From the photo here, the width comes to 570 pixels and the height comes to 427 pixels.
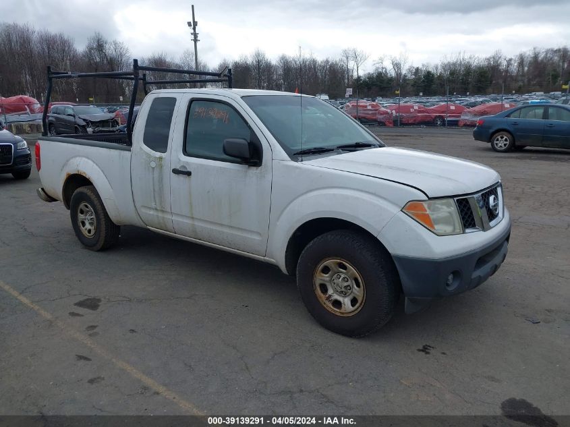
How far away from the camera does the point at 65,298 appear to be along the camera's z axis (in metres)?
4.61

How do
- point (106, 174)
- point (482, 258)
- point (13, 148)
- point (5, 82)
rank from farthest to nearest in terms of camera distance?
point (5, 82) → point (13, 148) → point (106, 174) → point (482, 258)

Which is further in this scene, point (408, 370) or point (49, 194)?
point (49, 194)

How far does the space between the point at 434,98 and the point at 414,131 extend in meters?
13.9

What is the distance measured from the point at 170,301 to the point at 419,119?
26.6 meters

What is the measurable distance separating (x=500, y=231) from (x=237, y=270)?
2701 mm

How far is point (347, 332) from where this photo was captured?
12.3 feet

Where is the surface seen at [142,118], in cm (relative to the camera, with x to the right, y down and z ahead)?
(-146, -98, 508)

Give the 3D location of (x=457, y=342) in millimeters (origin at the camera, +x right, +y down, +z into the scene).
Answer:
(1311, 978, 3758)

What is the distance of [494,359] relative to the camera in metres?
3.50

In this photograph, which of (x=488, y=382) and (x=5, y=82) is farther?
(x=5, y=82)

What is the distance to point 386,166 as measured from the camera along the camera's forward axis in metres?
3.81

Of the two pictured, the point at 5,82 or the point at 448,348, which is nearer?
the point at 448,348

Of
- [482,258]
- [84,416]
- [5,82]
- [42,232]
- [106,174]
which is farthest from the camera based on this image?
[5,82]

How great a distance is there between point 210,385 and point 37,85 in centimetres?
6004

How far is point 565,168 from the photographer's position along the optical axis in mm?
11766

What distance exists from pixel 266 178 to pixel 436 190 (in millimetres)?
1367

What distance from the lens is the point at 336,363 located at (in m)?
3.46

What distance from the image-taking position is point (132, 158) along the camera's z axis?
16.8 ft

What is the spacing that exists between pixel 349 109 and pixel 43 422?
30.1m

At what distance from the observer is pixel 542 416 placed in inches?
113

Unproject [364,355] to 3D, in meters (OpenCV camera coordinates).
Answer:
(0.57, 1.02, 3.57)

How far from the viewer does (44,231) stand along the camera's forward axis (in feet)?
23.0
